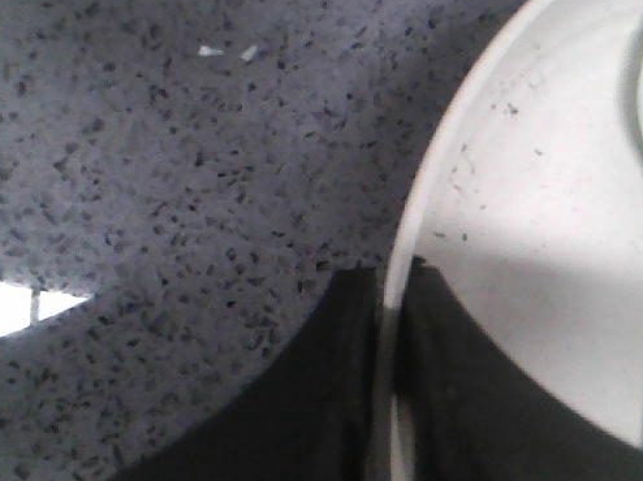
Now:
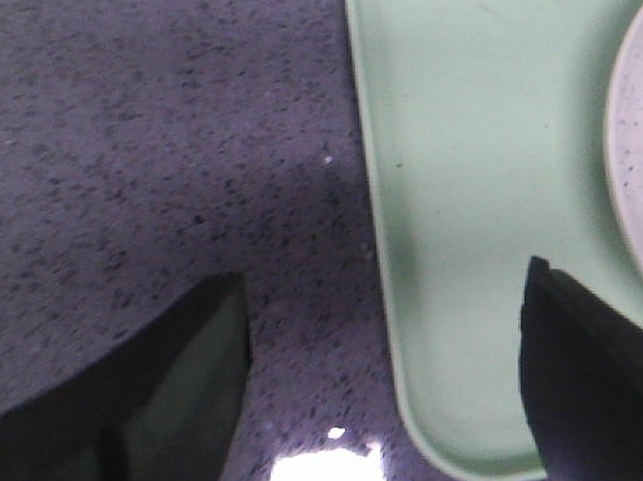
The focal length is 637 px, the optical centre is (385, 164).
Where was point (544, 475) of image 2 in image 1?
out of view
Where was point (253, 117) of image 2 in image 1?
out of view
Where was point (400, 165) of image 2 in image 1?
out of view
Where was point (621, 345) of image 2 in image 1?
on the gripper
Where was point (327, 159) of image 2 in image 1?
out of view
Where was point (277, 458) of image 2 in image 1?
out of view
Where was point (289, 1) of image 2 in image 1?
out of view
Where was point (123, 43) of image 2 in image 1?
out of view
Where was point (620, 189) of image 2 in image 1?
out of view
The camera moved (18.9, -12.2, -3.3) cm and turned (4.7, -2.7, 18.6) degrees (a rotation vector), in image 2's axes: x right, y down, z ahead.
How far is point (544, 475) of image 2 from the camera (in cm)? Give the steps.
Match in image 1: out of view, so can't triangulate
Depth ≈ 22.5 cm
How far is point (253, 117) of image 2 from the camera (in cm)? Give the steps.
Match in image 1: out of view, so can't triangulate
Depth ≈ 24.1 cm
